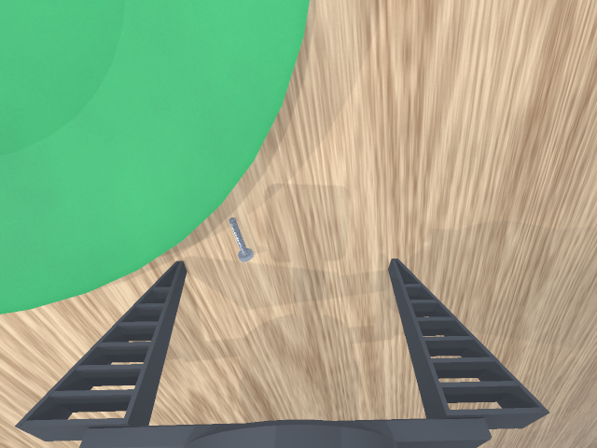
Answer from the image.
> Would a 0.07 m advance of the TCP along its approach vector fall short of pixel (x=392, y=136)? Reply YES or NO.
NO
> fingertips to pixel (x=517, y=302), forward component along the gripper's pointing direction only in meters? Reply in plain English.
About 0.037 m, forward only.
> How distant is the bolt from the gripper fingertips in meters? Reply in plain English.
The bolt is 0.022 m away.
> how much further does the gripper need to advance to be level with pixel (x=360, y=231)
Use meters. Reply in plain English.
Roughly 0.023 m ahead of the tips.
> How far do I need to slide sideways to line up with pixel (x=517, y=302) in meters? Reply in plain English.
It's 0.174 m right.
